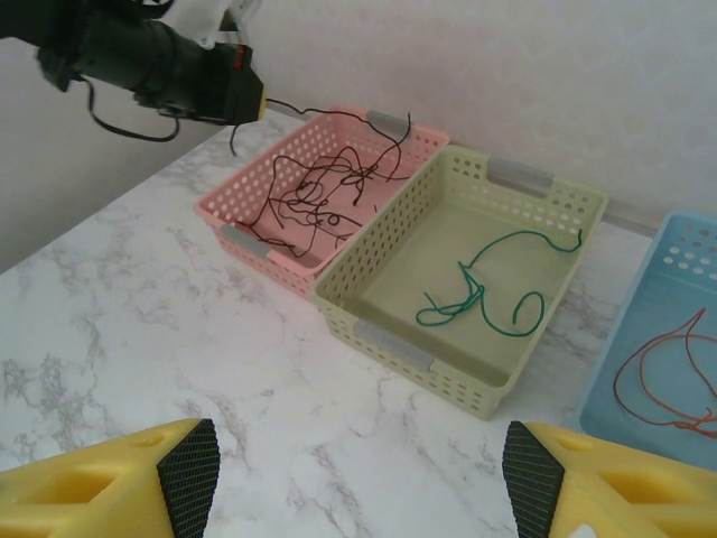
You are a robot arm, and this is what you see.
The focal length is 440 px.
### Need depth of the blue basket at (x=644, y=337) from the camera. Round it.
around 45cm

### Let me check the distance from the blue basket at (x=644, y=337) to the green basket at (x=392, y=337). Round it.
around 27cm

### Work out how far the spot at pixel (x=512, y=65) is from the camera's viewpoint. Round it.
around 54cm

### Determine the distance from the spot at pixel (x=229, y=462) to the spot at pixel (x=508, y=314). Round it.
around 33cm

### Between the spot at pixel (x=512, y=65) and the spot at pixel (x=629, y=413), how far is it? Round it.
around 41cm

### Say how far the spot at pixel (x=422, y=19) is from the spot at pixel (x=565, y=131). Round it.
around 24cm

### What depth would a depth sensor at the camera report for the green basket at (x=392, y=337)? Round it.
around 40cm

